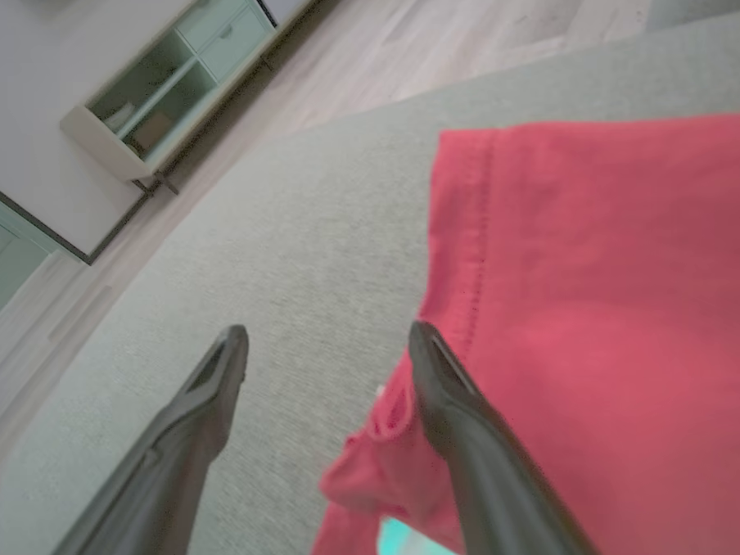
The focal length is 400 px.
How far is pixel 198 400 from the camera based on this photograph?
0.074m

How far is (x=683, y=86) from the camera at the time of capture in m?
0.187

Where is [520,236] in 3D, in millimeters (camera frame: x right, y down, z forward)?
(40, -11, 114)

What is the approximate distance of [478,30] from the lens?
1243mm

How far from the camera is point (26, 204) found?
5.234 ft

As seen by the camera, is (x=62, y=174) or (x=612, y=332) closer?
(x=612, y=332)

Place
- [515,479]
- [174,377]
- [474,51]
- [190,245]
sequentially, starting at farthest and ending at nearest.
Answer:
1. [474,51]
2. [190,245]
3. [174,377]
4. [515,479]

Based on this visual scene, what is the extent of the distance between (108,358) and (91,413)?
0.056 meters

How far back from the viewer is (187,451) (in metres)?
0.065

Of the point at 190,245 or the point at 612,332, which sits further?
the point at 190,245

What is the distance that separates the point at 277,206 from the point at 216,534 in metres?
0.234

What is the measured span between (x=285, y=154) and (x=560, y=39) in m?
0.874

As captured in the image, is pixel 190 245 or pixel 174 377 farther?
pixel 190 245

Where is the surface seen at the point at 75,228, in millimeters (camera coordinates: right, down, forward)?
(-1368, -232, 1742)

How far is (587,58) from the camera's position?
9.57 inches

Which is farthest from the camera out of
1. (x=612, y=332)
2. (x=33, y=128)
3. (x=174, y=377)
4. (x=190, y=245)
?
(x=33, y=128)

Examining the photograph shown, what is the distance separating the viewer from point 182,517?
0.060m

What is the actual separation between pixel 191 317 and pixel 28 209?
6.314 ft

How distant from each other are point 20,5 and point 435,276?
2274 millimetres

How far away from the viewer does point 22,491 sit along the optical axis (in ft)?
0.877

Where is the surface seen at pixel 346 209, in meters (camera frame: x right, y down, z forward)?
(-0.015, -0.042, 0.257)

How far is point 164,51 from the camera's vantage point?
1.794 meters

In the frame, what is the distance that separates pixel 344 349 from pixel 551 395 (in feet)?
0.320
